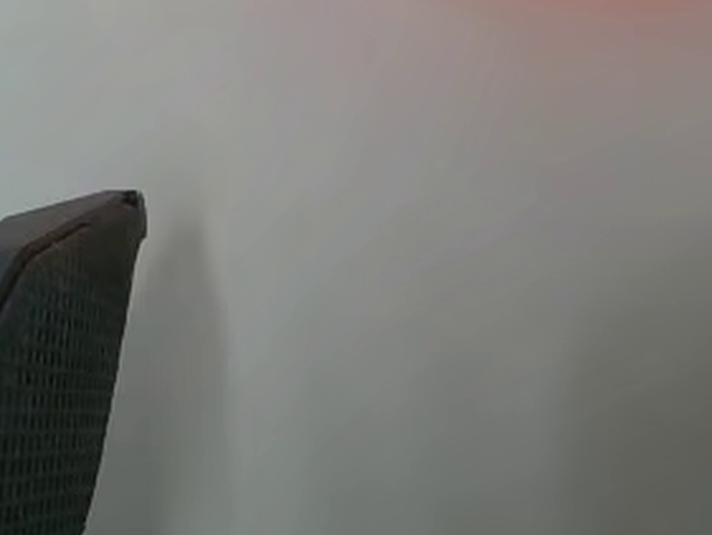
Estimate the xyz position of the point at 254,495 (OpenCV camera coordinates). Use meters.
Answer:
(-0.010, 0.022, 0.099)

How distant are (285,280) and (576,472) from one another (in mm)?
37

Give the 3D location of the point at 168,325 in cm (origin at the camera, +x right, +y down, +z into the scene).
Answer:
(-2.0, 0.6, 11.0)

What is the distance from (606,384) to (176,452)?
1.69 inches

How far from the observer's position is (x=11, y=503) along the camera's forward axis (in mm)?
72

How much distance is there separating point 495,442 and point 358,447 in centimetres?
1.3

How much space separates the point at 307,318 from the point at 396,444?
1.7cm

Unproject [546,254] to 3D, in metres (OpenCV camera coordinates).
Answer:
(0.020, -0.001, 0.108)

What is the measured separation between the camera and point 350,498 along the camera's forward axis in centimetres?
9.8

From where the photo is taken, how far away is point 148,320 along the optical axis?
11.0cm

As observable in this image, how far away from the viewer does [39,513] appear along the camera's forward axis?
7.6 centimetres

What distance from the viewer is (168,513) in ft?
0.324

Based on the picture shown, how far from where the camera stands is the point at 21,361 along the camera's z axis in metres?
0.073

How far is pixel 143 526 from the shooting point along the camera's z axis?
99mm

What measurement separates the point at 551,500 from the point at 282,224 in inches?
1.64

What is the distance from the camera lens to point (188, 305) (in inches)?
4.35

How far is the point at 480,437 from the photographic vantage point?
99 millimetres
